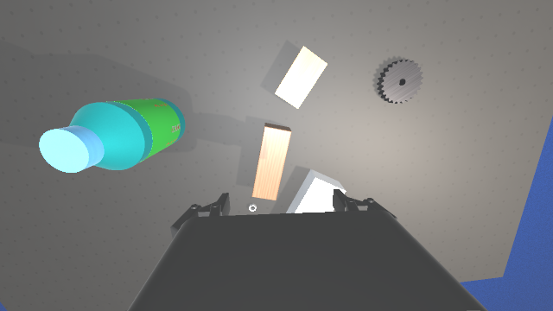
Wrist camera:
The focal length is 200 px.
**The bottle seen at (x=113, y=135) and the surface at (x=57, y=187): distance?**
0.221 m.

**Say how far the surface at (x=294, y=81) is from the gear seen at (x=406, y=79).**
0.133 m.

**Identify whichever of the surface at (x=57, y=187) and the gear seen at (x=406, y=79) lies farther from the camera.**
The surface at (x=57, y=187).

